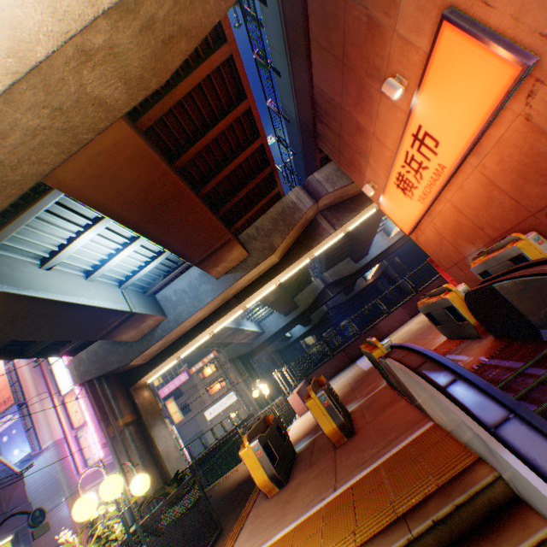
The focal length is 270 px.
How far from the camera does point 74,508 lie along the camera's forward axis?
141 inches

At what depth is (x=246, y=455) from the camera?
5730 millimetres

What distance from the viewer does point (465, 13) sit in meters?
4.37

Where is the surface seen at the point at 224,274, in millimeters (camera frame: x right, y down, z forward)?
(-2559, 67, 14242)

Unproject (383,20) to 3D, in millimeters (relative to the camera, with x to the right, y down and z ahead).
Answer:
(2276, -5234, 5668)

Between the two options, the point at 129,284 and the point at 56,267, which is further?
the point at 129,284

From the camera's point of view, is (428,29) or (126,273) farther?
(126,273)

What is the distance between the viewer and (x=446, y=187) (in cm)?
722

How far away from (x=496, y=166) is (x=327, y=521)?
695 centimetres

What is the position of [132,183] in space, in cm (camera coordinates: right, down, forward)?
(-359, -230, 698)

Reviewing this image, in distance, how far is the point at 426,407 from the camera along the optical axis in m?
3.58

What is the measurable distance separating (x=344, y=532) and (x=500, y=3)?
723cm

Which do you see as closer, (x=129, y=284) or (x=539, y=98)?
(x=539, y=98)

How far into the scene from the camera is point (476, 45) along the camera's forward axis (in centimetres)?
435

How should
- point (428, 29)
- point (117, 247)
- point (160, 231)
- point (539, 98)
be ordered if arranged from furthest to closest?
point (117, 247) → point (160, 231) → point (428, 29) → point (539, 98)

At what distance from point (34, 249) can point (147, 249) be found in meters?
3.75

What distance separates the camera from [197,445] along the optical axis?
49.4 meters

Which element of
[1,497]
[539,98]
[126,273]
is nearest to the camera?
[539,98]

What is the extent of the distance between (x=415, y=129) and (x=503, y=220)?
294 cm

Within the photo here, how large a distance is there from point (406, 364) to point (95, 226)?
9562mm

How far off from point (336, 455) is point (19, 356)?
14347 millimetres

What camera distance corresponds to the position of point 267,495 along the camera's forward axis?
18.5 ft

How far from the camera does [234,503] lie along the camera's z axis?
6836 mm
